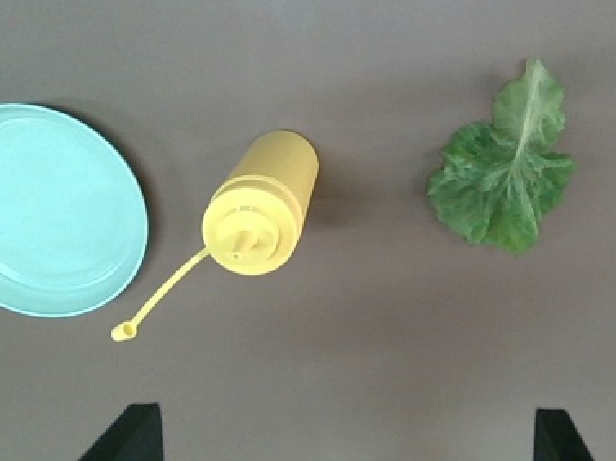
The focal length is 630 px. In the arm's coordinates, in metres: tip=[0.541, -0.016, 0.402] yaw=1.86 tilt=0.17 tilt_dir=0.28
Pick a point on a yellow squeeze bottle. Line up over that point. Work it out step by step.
Yellow squeeze bottle: at (255, 211)
Spot straight below the gripper: (379, 130)
Error right in the picture ≈ -0.076 m
Error up in the picture ≈ -0.020 m
Picture right, in the arm's axes = (cos(yaw), sin(yaw)) = (cos(1.86), sin(1.86)) = (-0.285, 0.958)
Picture up, in the arm's axes = (-sin(yaw), cos(yaw)) = (-0.958, -0.285)
Move = error right · picture right + error up · picture up = -0.076 · (-0.285, 0.958) + (-0.020) · (-0.958, -0.285) = (0.041, -0.067) m
New position = tip + move = (0.541, -0.016) + (0.041, -0.067) = (0.582, -0.083) m
Distance to move = √(0.041² + (-0.067)²) = 0.079 m
Already lined up (within 0.02 m)? 0.079 ≥ 0.02, so no
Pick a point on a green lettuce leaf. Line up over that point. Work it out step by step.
Green lettuce leaf: at (502, 175)
Spot straight below the gripper: (379, 130)
Error right in the picture ≈ 0.106 m
Error up in the picture ≈ -0.039 m
Picture right, in the arm's axes = (cos(yaw), sin(yaw)) = (cos(1.86), sin(1.86)) = (-0.285, 0.958)
Picture up, in the arm's axes = (-sin(yaw), cos(yaw)) = (-0.958, -0.285)
Move = error right · picture right + error up · picture up = 0.106 · (-0.285, 0.958) + (-0.039) · (-0.958, -0.285) = (0.007, 0.113) m
New position = tip + move = (0.541, -0.016) + (0.007, 0.113) = (0.548, 0.097) m
Distance to move = √(0.007² + 0.113²) = 0.113 m
Already lined up (within 0.02 m)? 0.113 ≥ 0.02, so no
